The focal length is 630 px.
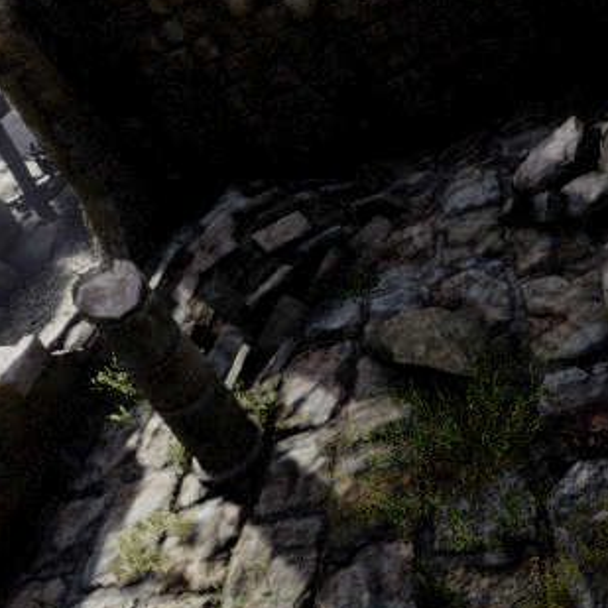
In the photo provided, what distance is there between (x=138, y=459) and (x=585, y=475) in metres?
4.42

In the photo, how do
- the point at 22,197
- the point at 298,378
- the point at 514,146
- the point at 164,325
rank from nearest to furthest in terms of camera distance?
the point at 164,325
the point at 298,378
the point at 514,146
the point at 22,197

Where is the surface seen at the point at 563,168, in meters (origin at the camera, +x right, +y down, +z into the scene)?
(2.76, -1.47, 6.52)

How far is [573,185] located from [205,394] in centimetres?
419

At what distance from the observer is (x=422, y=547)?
15.6ft

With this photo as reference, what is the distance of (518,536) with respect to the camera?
4.44 m

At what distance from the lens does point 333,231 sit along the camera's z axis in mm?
7729

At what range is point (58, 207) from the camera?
16.5 metres

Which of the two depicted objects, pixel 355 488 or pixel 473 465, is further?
pixel 355 488

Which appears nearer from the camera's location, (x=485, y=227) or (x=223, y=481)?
(x=223, y=481)

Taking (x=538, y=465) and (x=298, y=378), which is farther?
(x=298, y=378)

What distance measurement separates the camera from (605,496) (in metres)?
4.25

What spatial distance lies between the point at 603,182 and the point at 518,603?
3.97 meters

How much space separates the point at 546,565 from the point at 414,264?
11.9 ft

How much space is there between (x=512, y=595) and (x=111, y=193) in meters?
7.27

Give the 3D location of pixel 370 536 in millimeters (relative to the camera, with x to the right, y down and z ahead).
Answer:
(510, 1708, 5002)

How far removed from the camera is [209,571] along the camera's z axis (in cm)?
547

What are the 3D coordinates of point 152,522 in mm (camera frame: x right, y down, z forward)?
(-1402, 1979, 6173)

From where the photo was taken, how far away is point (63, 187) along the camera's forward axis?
1564 centimetres

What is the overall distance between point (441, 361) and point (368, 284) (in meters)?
1.77

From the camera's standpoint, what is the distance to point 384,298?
696cm

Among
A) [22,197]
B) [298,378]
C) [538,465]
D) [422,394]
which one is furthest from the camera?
[22,197]

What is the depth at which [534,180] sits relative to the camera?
6.80m
